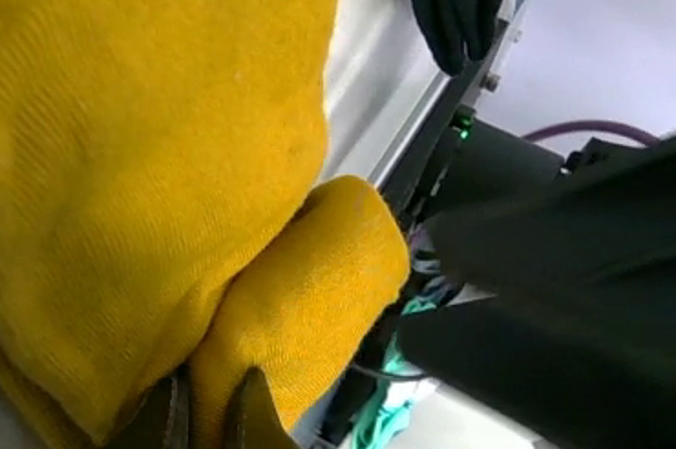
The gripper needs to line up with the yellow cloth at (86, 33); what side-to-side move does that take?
0.4 inches to the left
